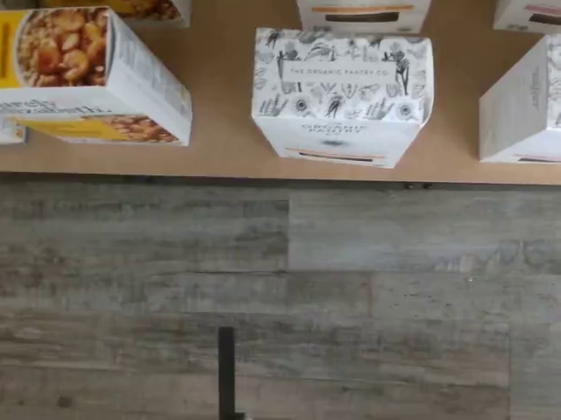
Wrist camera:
Please tell me the depth of the spot at pixel 413,360 as seen from the camera. Give it in cm.
Along the camera's viewing axis, the spot at pixel 413,360 is 59.8cm out.

What is the Euclidean distance between the spot at pixel 493,164 and the spot at pixel 413,360 (cm)?
Going straight from the spot at pixel 493,164 to the spot at pixel 413,360 covers 23.4cm.

I need to know: is the spot at pixel 493,164 over 20cm from the camera? (yes/no)
yes

